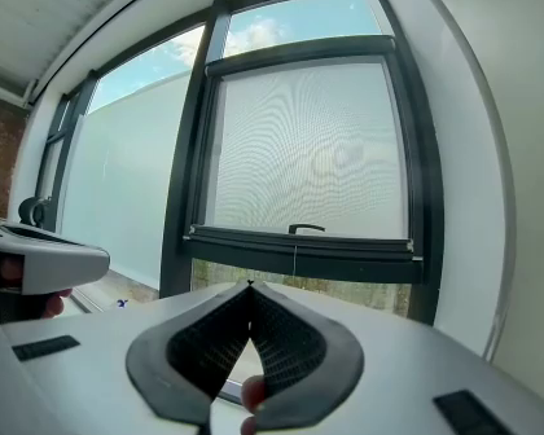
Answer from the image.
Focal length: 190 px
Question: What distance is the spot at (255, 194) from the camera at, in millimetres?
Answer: 752 mm

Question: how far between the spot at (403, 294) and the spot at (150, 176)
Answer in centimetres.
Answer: 125.1 cm

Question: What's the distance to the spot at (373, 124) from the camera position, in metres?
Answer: 0.648 m

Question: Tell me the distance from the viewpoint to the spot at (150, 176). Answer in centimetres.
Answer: 90.6 cm

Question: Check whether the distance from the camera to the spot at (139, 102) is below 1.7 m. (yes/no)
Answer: Yes

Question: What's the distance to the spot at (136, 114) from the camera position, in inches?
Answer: 38.8 in

